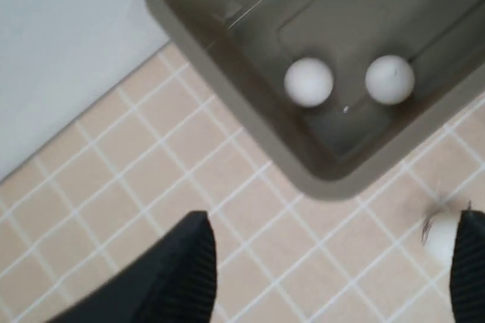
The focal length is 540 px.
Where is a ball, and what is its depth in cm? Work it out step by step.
Position in the image: (309, 74)
Endpoints: (308, 58), (308, 107)
Span in the image = 107 - 58 = 49 px
Physical span ~ 3.9 cm
Distance = focal length * physical span / span in the image = 540 * 3.9 / 49 = 43.0 cm
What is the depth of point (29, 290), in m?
0.454
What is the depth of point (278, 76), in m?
0.467
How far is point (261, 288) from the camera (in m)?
0.433
